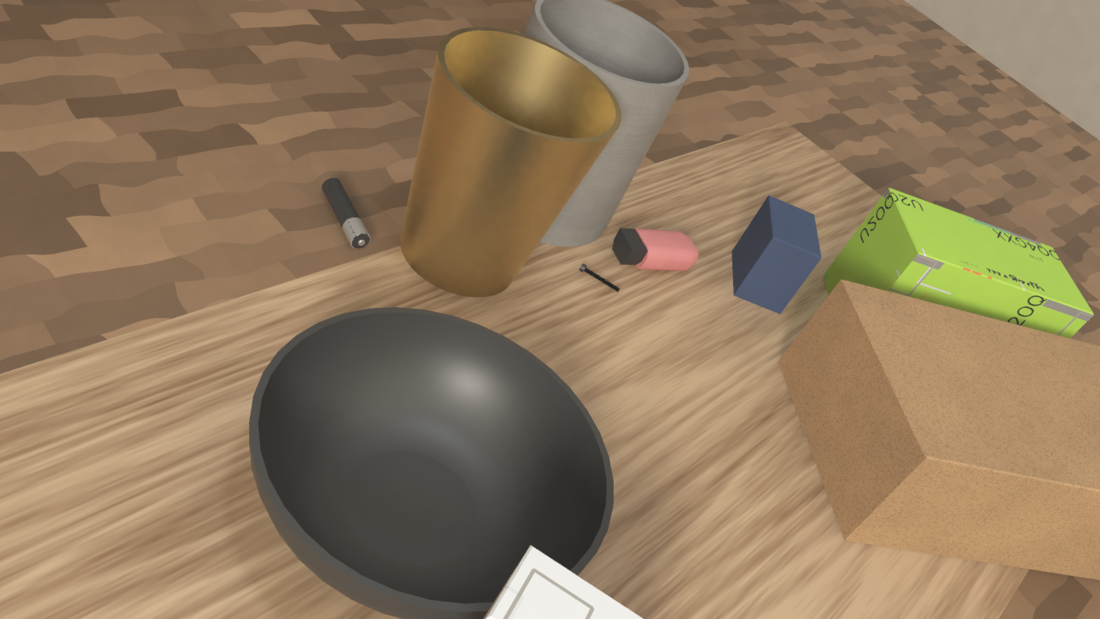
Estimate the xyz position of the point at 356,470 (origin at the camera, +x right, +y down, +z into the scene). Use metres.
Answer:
(-0.077, 0.064, 0.394)

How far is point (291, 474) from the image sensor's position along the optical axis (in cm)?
37.1

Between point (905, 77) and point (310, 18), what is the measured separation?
25.22 inches

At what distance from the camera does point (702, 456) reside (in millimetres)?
483

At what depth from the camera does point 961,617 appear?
470 millimetres

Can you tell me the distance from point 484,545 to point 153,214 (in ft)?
0.727

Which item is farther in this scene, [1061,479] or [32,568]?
[1061,479]

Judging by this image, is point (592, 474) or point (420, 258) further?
point (420, 258)

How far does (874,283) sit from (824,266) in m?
0.075

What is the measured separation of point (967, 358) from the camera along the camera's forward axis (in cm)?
51.2

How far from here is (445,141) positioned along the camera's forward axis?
0.445 meters

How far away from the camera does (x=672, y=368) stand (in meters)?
0.524

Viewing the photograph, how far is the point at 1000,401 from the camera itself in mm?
494

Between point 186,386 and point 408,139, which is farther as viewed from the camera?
point 408,139

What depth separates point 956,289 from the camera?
57.5cm

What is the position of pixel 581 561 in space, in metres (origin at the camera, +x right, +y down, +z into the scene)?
(0.011, 0.089, 0.350)

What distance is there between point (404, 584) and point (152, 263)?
188mm
